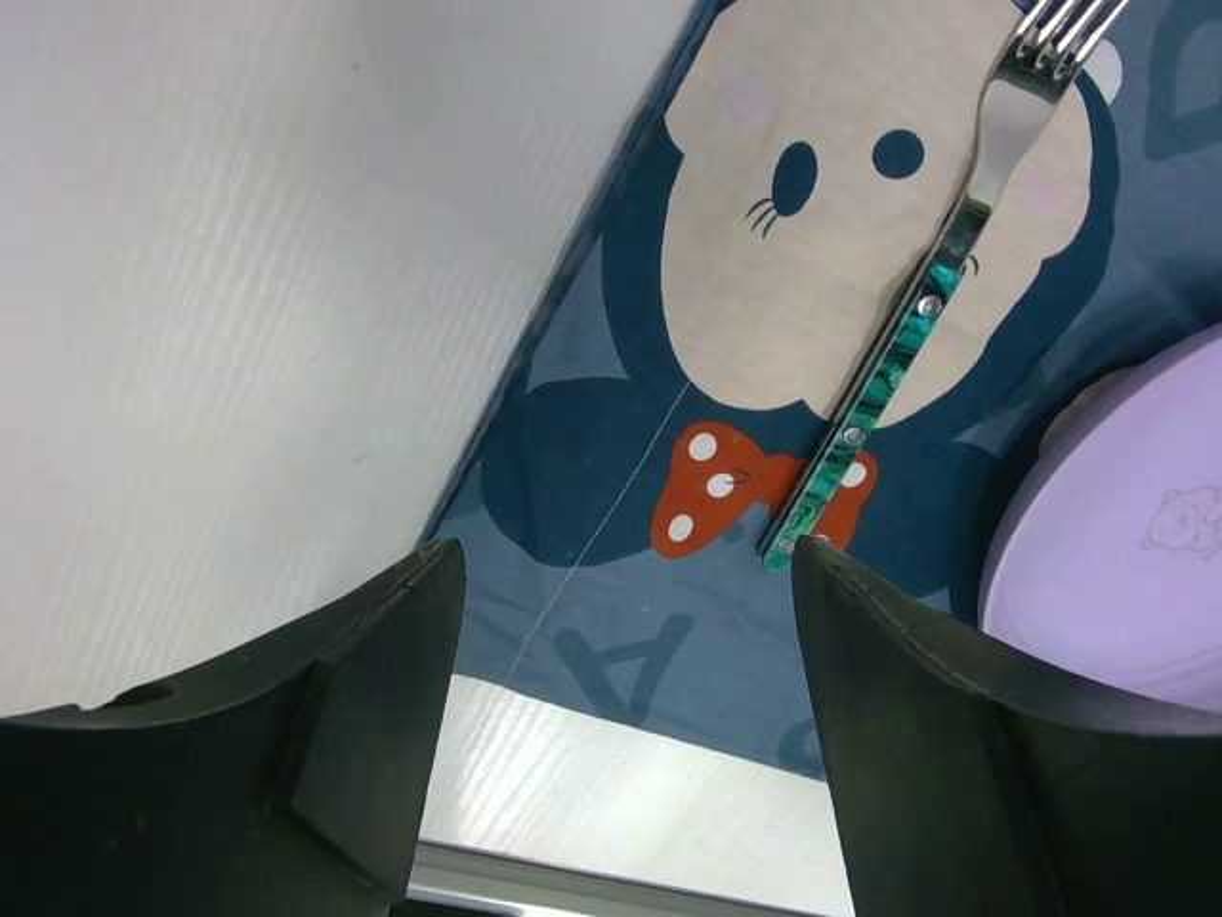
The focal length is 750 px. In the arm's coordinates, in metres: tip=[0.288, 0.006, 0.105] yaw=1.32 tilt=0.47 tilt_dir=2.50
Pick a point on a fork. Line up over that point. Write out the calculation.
Fork: pixel (1045, 52)
Where the gripper would land: (573, 402)
Gap right in the picture ≈ 0.133 m
Gap up in the picture ≈ 0.094 m
Picture right, in the arm's axes = (cos(yaw), sin(yaw)) = (cos(1.32), sin(1.32)) = (0.248, 0.969)
Picture up, in the arm's axes = (-sin(yaw), cos(yaw)) = (-0.969, 0.248)
Move = gap right × picture right + gap up × picture up = 0.133 × (0.248, 0.969) + 0.094 × (-0.969, 0.248) = (-0.058, 0.152) m
Goal = tip + move = (0.288, 0.006) + (-0.058, 0.152) = (0.230, 0.158) m
Distance to move = √((-0.058)² + 0.152²) = 0.163 m
Already lined up (within 0.02 m)? 0.163 ≥ 0.02, so no
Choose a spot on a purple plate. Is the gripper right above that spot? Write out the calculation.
Purple plate: pixel (1104, 558)
Where the gripper would land: (573, 402)
Gap right in the picture ≈ 0.208 m
Gap up in the picture ≈ -0.082 m
Picture right, in the arm's axes = (cos(yaw), sin(yaw)) = (cos(1.32), sin(1.32)) = (0.248, 0.969)
Picture up, in the arm's axes = (-sin(yaw), cos(yaw)) = (-0.969, 0.248)
Move = gap right × picture right + gap up × picture up = 0.208 × (0.248, 0.969) + (-0.082) × (-0.969, 0.248) = (0.131, 0.181) m
Goal = tip + move = (0.288, 0.006) + (0.131, 0.181) = (0.419, 0.187) m
Distance to move = √(0.131² + 0.181²) = 0.223 m
Lined up (within 0.02 m)? 0.223 ≥ 0.02, so no
